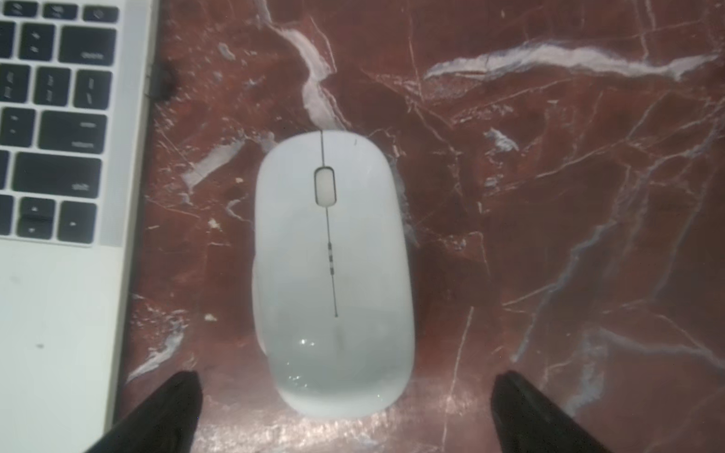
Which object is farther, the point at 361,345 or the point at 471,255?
the point at 471,255

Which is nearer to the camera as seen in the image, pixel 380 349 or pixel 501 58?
pixel 380 349

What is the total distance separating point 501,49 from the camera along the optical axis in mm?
145

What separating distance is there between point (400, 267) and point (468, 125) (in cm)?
7.1

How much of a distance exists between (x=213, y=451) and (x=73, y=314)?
3.32 inches

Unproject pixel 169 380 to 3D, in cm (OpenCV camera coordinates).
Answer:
(-5.3, 3.9, 8.4)

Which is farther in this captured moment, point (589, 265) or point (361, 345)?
point (589, 265)

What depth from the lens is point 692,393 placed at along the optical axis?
0.15m

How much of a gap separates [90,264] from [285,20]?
136 mm

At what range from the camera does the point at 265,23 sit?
0.14 meters

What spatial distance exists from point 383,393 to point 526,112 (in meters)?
0.13

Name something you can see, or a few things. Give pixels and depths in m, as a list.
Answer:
- keys [53, 178]: 0.129 m

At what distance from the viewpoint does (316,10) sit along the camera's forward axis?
14.2 cm

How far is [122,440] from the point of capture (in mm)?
66

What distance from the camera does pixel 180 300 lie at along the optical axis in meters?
0.14

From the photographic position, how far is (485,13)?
14.5 centimetres

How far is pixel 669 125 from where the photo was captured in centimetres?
14.8

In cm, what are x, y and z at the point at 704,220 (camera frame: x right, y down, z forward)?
(15.3, -0.3, 14.9)
